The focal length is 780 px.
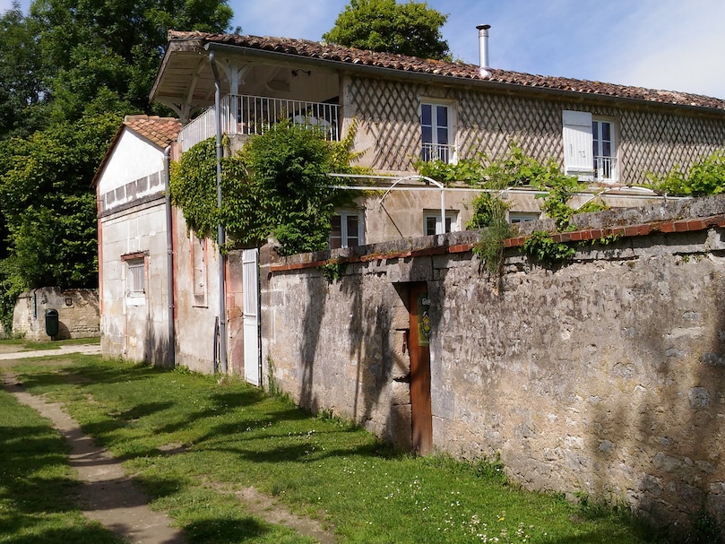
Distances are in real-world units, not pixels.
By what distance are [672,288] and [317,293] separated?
20.7ft

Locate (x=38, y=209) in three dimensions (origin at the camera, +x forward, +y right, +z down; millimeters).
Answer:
(27311, -11086, -2157)

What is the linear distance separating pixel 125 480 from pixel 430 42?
2397 cm

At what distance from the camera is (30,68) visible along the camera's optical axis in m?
34.6

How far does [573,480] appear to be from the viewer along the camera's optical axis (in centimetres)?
589

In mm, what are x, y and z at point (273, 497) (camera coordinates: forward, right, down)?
(7084, -794, 2034)

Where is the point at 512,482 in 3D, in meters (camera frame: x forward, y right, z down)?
(6.67, 1.30, 1.82)

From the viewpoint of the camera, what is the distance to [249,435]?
9.73 meters

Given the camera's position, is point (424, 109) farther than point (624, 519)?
Yes

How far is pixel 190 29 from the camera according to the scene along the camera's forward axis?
31655 mm

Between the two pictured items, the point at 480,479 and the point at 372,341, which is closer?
the point at 480,479

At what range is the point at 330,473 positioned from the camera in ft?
25.0

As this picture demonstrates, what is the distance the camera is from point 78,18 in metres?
33.3

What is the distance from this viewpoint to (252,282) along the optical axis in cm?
1319

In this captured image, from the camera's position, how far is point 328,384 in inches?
413

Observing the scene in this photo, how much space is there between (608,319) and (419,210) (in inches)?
389

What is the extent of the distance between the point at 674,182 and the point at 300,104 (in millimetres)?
7253

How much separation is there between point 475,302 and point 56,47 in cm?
3000

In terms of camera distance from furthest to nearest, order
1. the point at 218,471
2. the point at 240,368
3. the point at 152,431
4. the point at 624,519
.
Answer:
the point at 240,368 > the point at 152,431 > the point at 218,471 > the point at 624,519

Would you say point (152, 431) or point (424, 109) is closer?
point (152, 431)

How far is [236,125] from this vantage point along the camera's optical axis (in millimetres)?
14234

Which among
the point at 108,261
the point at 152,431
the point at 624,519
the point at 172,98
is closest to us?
the point at 624,519

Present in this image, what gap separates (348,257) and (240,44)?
228 inches
